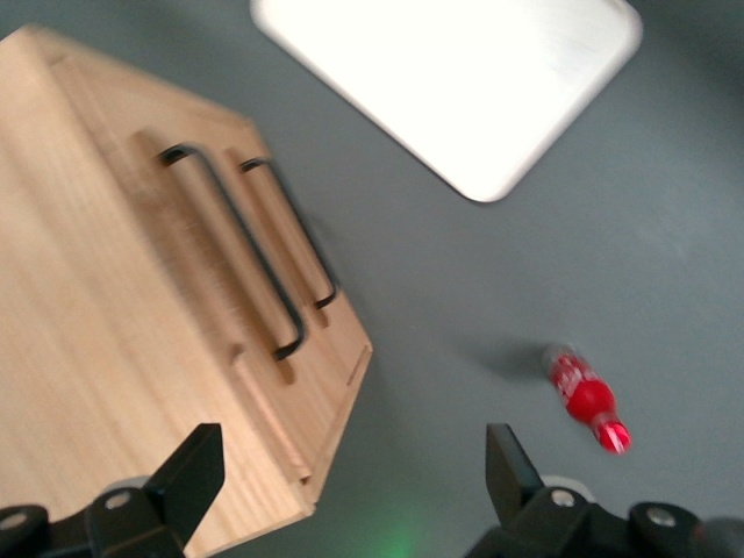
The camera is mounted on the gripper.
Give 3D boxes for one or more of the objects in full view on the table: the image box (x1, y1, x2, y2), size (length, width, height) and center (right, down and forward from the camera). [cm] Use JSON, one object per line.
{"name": "red bottle", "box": [544, 345, 631, 455], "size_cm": [4.3, 3.8, 18.9], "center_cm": [23.3, 12.2, 49.8]}

